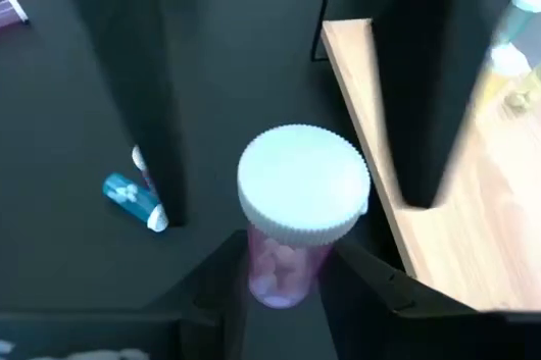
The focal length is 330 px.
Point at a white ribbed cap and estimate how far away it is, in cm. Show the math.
Location: (302, 169)
Opposite edges: (238, 185), (370, 185)
Apparent span = 370 - 238 = 132 px
True span ~ 2.6 cm
Distance = focal length * true span / apparent span = 330 * 2.6 / 132 = 6.5 cm
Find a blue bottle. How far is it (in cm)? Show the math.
Location: (135, 198)
Opposite edges: (129, 212), (146, 190)
Apparent span = sqrt((146 - 129)**2 + (212 - 190)**2) = 28 px
True span ~ 2.3 cm
Distance = focal length * true span / apparent span = 330 * 2.3 / 28 = 27.1 cm
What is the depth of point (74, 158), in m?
0.31
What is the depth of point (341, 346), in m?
0.08
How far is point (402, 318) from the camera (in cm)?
5.5
